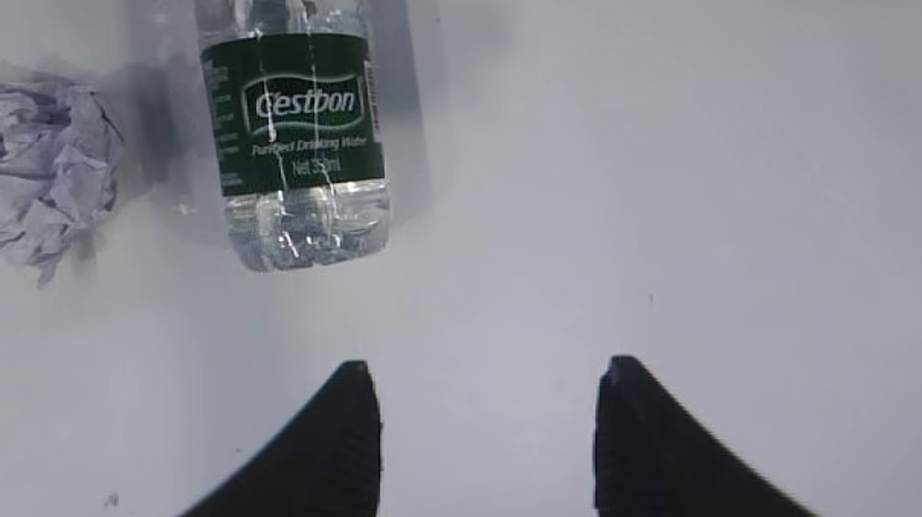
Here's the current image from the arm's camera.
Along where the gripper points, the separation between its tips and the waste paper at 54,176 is 153 millimetres.
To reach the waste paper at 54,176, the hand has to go left.
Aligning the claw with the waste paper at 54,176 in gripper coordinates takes 148 millimetres to the left and 21 millimetres down.
